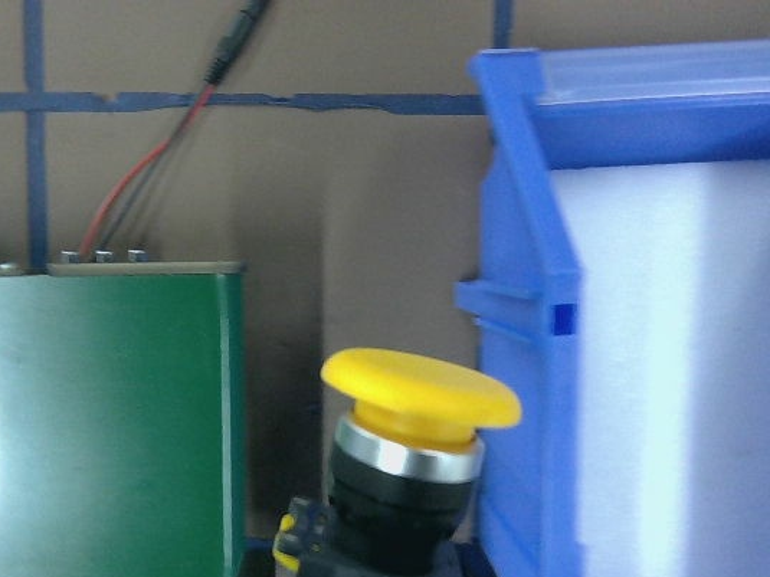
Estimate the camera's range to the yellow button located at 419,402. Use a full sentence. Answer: In this image, the depth of the yellow button located at 419,402 is roughly 12.9 centimetres.
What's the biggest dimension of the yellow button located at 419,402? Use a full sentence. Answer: The actual length of the yellow button located at 419,402 is close to 4.0 centimetres.
